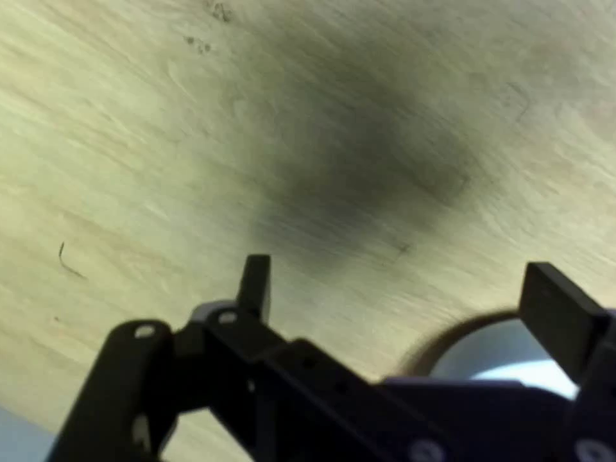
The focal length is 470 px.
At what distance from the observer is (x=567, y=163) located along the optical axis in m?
0.293

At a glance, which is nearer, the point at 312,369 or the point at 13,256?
the point at 312,369

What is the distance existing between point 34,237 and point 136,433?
0.390m

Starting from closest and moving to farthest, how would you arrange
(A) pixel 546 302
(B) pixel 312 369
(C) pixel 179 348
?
1. (B) pixel 312 369
2. (C) pixel 179 348
3. (A) pixel 546 302

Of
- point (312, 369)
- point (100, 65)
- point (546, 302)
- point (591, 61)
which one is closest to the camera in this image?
point (312, 369)

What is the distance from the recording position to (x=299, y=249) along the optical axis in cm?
36.1

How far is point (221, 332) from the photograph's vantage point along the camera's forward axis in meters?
0.110

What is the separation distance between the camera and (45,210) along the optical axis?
391 mm

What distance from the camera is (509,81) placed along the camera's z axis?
27.8 cm

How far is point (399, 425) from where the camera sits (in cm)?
7.4

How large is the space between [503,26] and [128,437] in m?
0.277

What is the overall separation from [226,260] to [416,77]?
19.9 cm

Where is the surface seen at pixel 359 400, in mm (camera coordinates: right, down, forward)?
(9, 29, 82)

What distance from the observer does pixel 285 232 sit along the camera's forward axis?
35.6cm

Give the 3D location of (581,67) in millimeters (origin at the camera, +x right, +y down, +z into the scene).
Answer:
(153, -91, 268)

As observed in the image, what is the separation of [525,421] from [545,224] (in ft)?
0.850

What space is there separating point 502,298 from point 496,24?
188 mm

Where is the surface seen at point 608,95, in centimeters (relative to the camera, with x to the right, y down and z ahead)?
(17.1, -7.7, 27.2)

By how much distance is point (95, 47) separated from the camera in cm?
31.6

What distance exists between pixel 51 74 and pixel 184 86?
101 millimetres

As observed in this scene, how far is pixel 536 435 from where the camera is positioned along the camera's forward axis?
8.3 cm

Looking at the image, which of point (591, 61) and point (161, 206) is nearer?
point (591, 61)

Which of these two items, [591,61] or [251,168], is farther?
[251,168]
